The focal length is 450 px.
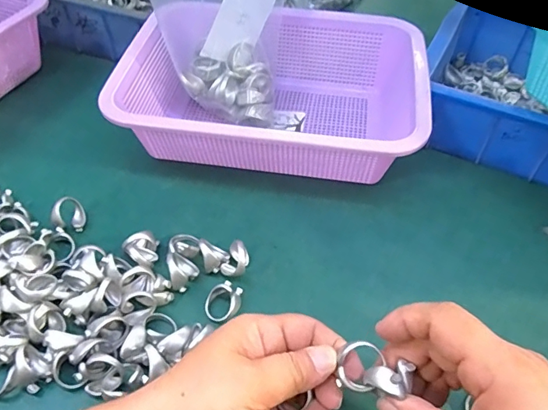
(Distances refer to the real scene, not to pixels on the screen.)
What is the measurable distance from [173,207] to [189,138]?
62mm

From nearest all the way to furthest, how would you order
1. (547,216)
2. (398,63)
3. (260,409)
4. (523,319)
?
1. (260,409)
2. (523,319)
3. (547,216)
4. (398,63)

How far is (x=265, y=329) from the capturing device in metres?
0.25

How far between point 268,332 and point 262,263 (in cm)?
10.8

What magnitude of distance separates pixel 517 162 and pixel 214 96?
280mm

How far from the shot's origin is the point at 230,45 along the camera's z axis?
1.420ft

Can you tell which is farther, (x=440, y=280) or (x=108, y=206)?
(x=108, y=206)

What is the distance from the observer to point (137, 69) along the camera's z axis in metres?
0.41

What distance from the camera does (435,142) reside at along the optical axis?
43.0 centimetres

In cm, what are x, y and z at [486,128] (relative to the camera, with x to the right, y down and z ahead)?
(18.4, -6.7, 39.3)

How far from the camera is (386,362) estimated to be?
0.790ft

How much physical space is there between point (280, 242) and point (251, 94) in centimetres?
14.9

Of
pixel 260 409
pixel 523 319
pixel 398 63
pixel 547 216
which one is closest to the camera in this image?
pixel 260 409

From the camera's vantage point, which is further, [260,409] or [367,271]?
[367,271]

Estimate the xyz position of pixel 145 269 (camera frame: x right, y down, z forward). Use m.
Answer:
(-0.092, 0.046, 0.325)

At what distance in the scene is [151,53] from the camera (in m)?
0.43

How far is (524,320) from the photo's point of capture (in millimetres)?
324

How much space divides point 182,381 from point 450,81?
0.39 meters

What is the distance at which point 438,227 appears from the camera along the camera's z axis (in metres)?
0.37

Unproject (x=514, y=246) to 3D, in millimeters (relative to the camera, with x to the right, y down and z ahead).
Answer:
(193, 34, 363)

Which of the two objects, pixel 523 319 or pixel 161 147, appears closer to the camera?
pixel 523 319

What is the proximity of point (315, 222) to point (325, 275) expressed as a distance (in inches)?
2.11

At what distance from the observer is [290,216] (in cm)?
38.6
